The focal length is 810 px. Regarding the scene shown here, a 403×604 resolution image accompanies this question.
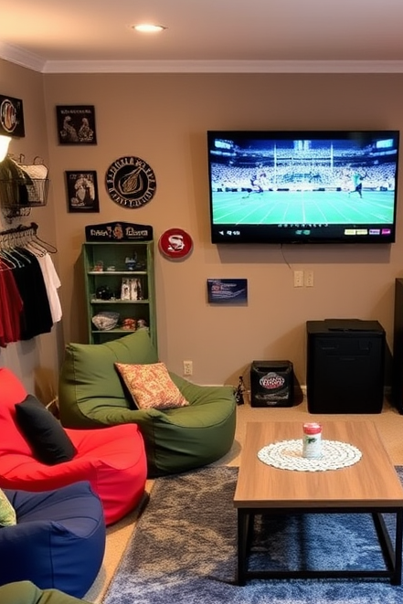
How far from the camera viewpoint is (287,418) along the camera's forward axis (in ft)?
19.7

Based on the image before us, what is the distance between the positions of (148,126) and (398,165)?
6.26 ft

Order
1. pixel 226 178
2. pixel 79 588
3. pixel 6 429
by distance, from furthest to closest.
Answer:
pixel 226 178
pixel 6 429
pixel 79 588

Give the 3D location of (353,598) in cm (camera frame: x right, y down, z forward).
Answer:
(65, 129, 338)

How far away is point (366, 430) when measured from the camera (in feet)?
14.3

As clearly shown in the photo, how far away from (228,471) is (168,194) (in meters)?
2.41

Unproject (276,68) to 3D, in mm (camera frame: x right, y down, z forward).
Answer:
(565, -1696, 6153)

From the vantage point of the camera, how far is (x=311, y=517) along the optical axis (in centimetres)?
425

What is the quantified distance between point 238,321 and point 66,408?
1.75 metres

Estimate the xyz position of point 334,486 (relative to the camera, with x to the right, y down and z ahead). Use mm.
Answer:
(587, 821, 3524)

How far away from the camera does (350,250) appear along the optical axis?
634 centimetres

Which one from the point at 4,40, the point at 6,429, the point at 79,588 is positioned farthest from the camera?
the point at 4,40

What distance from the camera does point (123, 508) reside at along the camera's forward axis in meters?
4.25

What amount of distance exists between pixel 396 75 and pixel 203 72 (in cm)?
142

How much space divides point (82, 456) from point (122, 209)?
248 cm

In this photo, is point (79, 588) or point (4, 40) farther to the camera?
point (4, 40)

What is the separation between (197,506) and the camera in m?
4.42

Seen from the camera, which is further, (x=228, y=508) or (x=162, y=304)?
(x=162, y=304)

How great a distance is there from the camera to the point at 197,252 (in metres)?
6.47

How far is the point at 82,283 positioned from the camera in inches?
261

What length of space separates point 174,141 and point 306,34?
5.76 ft

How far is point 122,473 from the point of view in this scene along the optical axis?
4.22 meters
